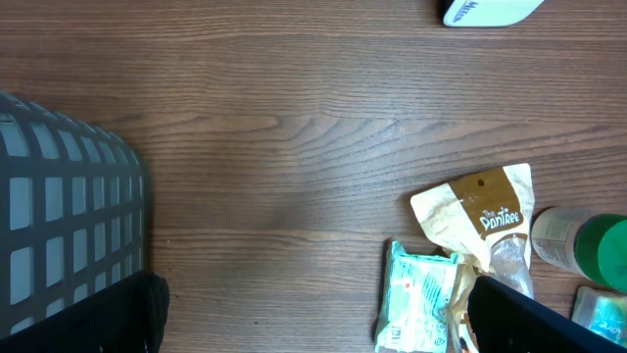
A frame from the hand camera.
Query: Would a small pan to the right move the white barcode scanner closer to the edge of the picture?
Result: No
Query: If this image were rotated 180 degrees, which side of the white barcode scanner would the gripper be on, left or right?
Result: Right
